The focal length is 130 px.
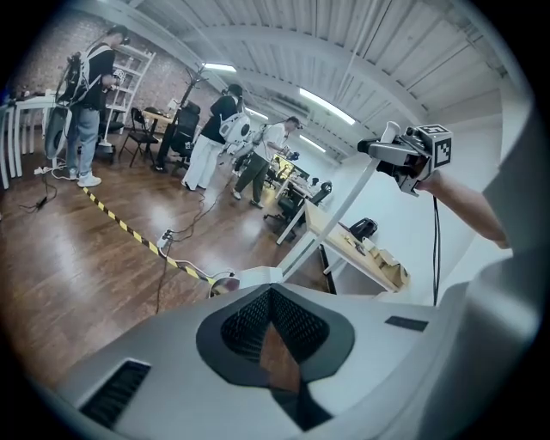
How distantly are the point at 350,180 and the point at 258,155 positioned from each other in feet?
8.636

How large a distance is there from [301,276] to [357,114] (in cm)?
362.4

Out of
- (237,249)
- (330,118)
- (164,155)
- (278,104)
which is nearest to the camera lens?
(237,249)

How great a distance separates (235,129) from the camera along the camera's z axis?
145.4 cm

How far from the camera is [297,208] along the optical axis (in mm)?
2140

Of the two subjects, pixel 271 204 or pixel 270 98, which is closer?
pixel 271 204

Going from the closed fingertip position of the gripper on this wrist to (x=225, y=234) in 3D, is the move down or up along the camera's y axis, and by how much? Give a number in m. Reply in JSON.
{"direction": "down", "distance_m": 0.148}

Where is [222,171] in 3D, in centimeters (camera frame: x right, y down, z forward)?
(-129.8, -117.6, 317.2)

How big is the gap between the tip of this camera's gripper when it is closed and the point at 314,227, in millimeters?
682

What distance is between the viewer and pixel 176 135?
1516mm

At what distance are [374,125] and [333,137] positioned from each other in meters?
2.152

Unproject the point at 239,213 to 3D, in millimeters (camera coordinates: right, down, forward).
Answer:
(-491, -40, 1925)

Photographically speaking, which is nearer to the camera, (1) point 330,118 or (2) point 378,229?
(2) point 378,229

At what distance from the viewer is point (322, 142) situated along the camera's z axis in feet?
14.570

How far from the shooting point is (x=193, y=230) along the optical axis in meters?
1.150

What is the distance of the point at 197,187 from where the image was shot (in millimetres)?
1832

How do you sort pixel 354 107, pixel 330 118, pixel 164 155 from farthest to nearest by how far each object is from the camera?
1. pixel 330 118
2. pixel 354 107
3. pixel 164 155

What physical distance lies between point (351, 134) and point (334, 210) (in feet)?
8.414

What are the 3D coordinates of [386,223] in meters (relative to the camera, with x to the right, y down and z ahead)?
(1.409, 0.095, 1.283)

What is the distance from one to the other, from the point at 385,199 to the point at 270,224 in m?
1.836

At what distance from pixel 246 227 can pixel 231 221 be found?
212 mm

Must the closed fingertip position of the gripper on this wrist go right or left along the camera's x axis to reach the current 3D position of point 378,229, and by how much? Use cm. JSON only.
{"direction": "right", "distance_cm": 135.4}

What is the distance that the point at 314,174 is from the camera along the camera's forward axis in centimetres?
500.7

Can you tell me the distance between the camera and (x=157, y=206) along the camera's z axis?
1.083 m

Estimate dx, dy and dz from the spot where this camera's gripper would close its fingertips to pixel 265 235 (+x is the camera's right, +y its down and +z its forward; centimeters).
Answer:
(-10.2, 21.7, 172.2)

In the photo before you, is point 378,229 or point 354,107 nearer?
point 378,229

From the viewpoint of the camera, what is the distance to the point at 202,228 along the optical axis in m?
1.249
